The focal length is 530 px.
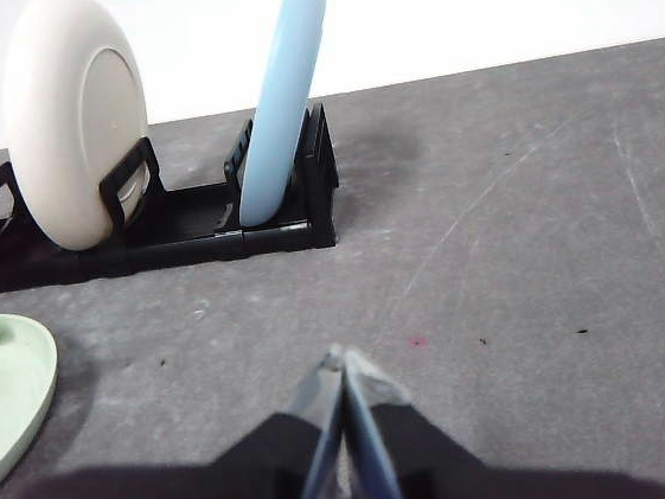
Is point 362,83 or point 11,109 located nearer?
point 11,109

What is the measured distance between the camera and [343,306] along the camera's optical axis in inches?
13.81

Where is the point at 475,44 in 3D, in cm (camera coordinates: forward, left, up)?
(71.2, -19.0, 27.2)

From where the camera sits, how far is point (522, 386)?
0.874 ft

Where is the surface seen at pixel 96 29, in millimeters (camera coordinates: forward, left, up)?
(388, 167, 157)

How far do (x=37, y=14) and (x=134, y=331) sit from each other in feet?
0.689

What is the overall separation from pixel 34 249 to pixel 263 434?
1.498ft

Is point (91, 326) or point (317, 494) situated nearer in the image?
point (317, 494)

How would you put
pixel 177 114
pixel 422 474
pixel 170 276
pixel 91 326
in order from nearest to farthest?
1. pixel 422 474
2. pixel 91 326
3. pixel 170 276
4. pixel 177 114

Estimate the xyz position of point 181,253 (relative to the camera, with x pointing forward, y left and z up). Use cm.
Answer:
(43.2, 12.1, -0.3)

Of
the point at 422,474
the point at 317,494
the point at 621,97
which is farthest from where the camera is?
the point at 621,97

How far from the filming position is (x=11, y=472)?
0.288 meters

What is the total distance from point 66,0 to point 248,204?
176 millimetres

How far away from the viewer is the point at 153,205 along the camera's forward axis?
19.51 inches

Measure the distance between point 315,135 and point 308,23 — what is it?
82 mm

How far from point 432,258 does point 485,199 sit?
0.293ft

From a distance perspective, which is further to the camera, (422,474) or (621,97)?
(621,97)

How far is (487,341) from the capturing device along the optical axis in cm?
29.7

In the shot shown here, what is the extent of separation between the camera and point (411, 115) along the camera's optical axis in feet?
2.051

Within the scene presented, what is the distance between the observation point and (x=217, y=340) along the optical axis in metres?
0.346

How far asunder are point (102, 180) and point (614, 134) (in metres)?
0.437

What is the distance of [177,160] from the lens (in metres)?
0.646

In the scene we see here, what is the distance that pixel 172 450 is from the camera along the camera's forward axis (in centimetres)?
27.9
